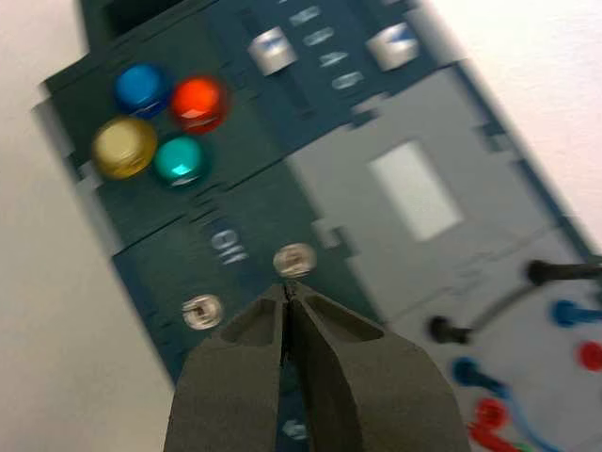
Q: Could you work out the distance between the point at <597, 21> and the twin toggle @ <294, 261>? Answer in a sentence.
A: The actual distance between the point at <597, 21> and the twin toggle @ <294, 261> is close to 21.9 cm.
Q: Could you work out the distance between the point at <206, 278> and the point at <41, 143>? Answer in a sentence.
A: The actual distance between the point at <206, 278> and the point at <41, 143> is close to 12.2 cm.
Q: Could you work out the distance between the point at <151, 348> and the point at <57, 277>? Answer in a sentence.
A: The actual distance between the point at <151, 348> and the point at <57, 277> is close to 6.5 cm.
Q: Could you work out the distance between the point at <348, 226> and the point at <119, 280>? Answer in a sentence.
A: The actual distance between the point at <348, 226> and the point at <119, 280> is close to 12.3 cm.
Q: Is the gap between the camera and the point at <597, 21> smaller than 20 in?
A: Yes
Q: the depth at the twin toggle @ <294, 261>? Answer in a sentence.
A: The estimated depth of the twin toggle @ <294, 261> from the camera is 20.7 cm.
